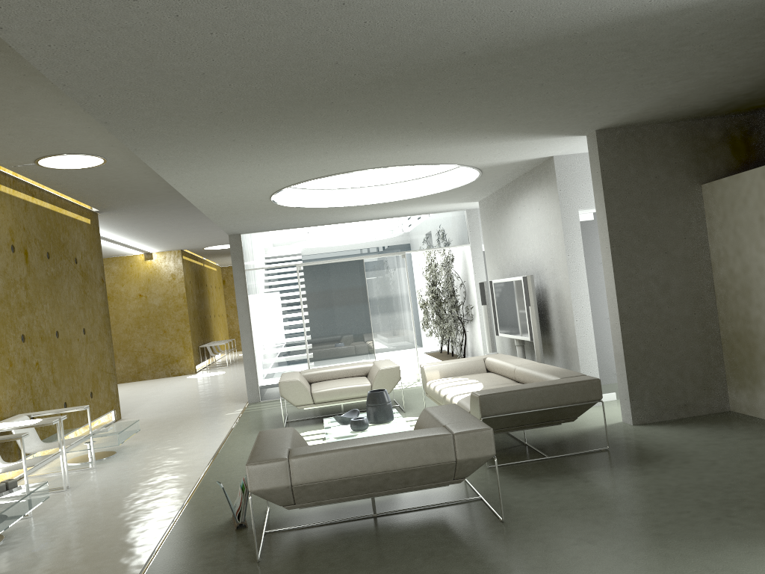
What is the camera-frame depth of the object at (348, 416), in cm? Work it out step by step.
Edges: (335, 420), (360, 411)
Real size across the line of sight ≈ 26.0 cm
Size in pixels = √((360 − 335)² + (420 − 411)²) = 27 px
Focal length ≈ 660 px
Depth = focal length × real size ÷ size in pixels = 660 × 26.0 ÷ 27 = 635.6 cm
